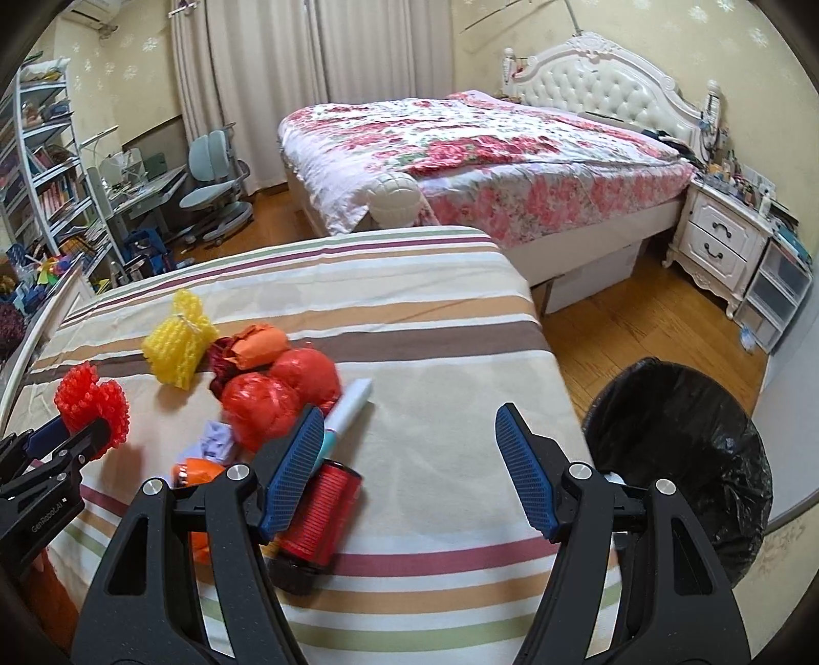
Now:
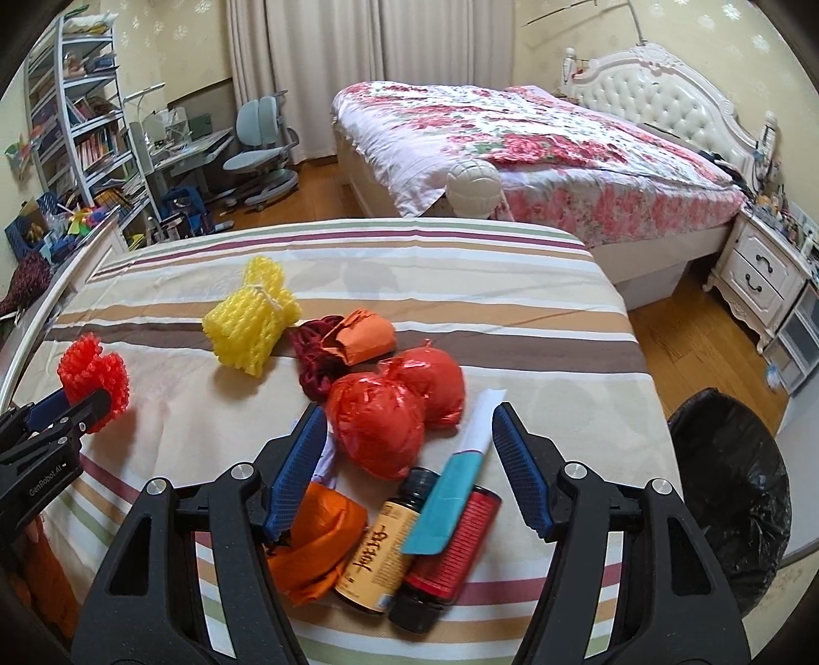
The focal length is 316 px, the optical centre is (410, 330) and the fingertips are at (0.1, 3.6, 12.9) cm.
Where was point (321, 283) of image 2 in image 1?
[240, 307]
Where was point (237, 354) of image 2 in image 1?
[167, 372]
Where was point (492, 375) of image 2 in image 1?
[370, 368]
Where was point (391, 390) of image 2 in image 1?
[264, 384]
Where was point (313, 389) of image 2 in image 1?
[219, 392]
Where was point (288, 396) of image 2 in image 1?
[210, 403]
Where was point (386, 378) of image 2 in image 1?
[265, 376]
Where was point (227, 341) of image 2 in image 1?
[158, 361]
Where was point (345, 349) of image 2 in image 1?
[238, 357]
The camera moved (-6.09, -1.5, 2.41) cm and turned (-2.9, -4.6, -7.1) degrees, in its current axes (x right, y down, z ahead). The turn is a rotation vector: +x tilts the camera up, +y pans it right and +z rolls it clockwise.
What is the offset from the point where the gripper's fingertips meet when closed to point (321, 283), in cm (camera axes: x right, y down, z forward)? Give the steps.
Same point in image 1: (240, 307)
Lens distortion: too large to triangulate
Depth by eye ~ 25.8 cm
Right of the camera ~ -7.6 cm
Down from the camera ~ -4.0 cm
Offset = (right, down, depth) - fingertips = (-7.6, -4.0, 25.8) - (0.1, 3.6, 12.9) = (-7.7, -7.6, 12.9) cm
Would closing now pinch that exact spot? no
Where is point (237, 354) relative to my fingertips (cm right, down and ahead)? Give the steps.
Same point in image 1: (167, 372)
Lens distortion: too large to triangulate
Depth by eye ~ 17.4 cm
Right of the camera ~ -10.7 cm
Down from the camera ~ 1.5 cm
Offset = (right, down, depth) - fingertips = (-10.7, 1.5, 17.4) - (0.1, 3.6, 12.9) = (-10.8, -2.1, 4.5) cm
Would closing now pinch that exact spot? no
